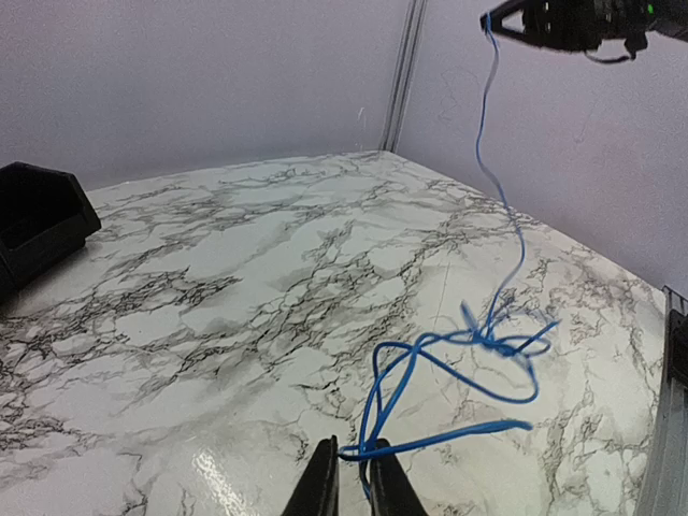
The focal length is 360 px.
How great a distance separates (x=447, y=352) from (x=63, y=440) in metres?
0.30

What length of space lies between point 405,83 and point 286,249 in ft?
2.09

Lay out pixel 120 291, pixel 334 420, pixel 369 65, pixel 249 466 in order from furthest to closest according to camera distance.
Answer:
pixel 369 65, pixel 120 291, pixel 334 420, pixel 249 466

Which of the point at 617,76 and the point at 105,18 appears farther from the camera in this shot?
the point at 617,76

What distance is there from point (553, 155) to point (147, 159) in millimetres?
743

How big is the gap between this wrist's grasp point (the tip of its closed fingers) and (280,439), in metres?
0.13

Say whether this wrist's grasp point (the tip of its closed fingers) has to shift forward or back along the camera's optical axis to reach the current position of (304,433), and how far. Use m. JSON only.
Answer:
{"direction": "forward", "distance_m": 0.116}

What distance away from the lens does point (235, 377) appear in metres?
0.24

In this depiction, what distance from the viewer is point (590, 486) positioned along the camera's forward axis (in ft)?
0.61

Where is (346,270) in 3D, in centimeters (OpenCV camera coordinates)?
(-0.4, 0.5, 37.6)

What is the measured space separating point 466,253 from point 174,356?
364mm

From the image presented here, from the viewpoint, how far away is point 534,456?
0.688ft

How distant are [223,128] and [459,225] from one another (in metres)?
0.44

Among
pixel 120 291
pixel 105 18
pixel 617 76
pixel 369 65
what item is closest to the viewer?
pixel 120 291

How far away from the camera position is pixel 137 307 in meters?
0.27

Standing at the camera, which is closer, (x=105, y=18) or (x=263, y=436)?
(x=263, y=436)

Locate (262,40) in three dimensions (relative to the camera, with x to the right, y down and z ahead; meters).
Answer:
(-0.156, -0.399, 0.547)

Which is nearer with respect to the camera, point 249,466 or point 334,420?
point 249,466

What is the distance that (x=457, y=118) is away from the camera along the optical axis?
753 millimetres

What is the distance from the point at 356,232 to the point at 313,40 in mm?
438

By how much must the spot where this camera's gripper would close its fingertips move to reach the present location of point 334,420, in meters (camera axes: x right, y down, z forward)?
(-0.011, 0.048, 0.128)

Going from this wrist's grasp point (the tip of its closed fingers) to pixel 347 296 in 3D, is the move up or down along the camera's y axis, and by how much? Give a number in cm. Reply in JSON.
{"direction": "up", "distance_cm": 2.4}

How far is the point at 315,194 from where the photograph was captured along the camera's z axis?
539 millimetres

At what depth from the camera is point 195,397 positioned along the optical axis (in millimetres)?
215

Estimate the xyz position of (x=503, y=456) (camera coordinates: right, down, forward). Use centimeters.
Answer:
(10.4, 13.0, 20.9)

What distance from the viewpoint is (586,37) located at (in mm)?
245

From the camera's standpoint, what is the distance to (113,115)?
443 millimetres
